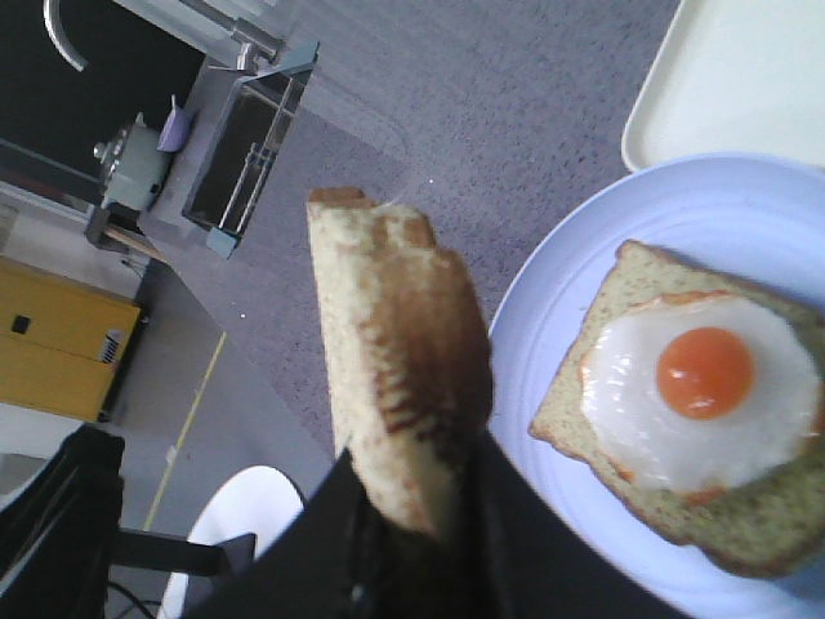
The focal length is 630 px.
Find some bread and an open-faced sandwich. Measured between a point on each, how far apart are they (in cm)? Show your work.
Bread: at (398, 374), depth ≈ 7.7 cm
Open-faced sandwich: at (696, 406), depth ≈ 24.1 cm
Offset across the image ≈ 11.4 cm
Depth offset = 24.1 − 7.7 = 16.4 cm
Total distance = √(offset across the image² + depth offset²) = √(11.4² + 16.4²) = 20.0 cm
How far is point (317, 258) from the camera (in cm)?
12.2
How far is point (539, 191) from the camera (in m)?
0.42
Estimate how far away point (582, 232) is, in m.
0.34
